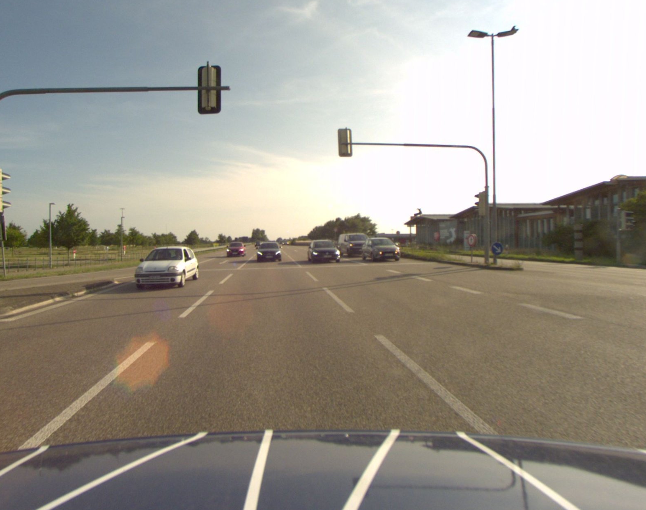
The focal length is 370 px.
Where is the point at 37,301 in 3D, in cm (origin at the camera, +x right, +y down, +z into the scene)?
(-796, 131, 935)

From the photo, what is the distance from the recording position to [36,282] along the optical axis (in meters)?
15.4

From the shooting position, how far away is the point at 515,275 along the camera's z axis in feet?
51.3

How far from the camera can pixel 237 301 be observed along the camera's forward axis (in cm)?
1000

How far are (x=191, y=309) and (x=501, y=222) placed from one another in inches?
2680

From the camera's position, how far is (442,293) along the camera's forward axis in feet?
36.8

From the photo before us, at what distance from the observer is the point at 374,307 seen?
9149 millimetres

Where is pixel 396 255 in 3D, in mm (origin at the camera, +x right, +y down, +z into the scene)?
(4225, 9, 23810)

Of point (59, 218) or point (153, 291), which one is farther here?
point (59, 218)

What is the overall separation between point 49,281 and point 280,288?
1166cm

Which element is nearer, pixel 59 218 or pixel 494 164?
pixel 494 164

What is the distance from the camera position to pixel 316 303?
32.0ft

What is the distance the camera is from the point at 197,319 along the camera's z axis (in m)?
7.83

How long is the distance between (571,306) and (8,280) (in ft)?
70.8

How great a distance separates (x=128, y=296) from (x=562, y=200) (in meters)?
56.4

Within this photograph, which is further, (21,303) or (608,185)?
(608,185)

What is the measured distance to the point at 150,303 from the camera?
9.75 metres

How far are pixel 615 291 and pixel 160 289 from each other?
13.5 metres

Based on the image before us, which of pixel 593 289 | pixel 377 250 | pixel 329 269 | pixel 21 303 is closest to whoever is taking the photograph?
pixel 21 303

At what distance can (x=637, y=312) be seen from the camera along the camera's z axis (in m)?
8.43

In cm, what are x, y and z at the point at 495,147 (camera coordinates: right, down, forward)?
(738, -478, 1777)

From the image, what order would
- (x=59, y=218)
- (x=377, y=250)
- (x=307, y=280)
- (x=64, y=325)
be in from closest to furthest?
(x=64, y=325) < (x=307, y=280) < (x=377, y=250) < (x=59, y=218)

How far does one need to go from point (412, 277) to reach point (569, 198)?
153 ft
